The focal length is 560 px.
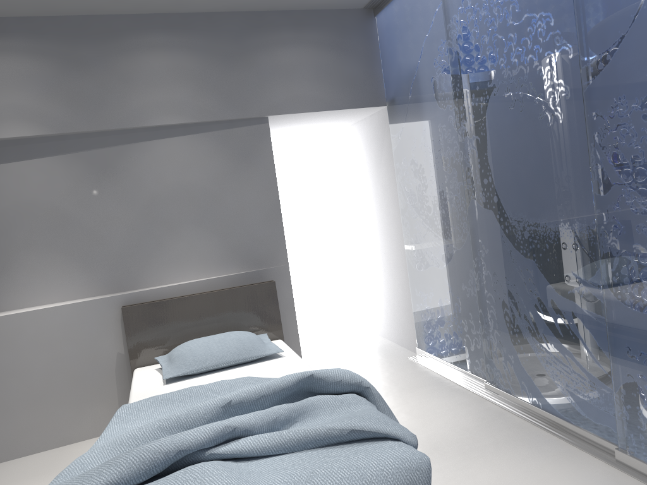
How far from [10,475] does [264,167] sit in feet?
8.23

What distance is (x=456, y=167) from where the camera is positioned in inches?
138

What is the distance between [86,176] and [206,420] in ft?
7.27

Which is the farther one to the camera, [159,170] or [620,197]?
[159,170]

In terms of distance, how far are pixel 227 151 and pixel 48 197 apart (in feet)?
4.01

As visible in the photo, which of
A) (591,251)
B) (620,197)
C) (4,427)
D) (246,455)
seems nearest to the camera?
(246,455)

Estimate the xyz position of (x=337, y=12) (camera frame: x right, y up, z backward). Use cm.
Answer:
(11, 173, -422)

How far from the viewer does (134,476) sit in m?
1.81

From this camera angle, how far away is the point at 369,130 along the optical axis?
481 cm

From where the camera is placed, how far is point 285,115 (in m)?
4.15

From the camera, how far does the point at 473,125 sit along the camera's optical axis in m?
3.20

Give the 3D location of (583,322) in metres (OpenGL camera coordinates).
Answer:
(1.20, -0.37, -2.59)

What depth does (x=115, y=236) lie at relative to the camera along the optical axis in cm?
383

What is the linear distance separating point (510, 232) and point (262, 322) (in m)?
1.79

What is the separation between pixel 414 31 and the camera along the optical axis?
3.74m

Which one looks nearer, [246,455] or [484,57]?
[246,455]

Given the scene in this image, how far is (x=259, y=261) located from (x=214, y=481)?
2.45 meters

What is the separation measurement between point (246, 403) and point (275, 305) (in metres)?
1.62

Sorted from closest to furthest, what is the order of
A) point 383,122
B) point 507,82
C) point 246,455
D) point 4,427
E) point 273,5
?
1. point 246,455
2. point 507,82
3. point 4,427
4. point 273,5
5. point 383,122

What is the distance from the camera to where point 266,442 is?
1998mm

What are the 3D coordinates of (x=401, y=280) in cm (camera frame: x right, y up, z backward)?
(65, -31, -463)

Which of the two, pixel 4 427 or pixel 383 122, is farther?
pixel 383 122

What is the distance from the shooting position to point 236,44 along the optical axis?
399 centimetres
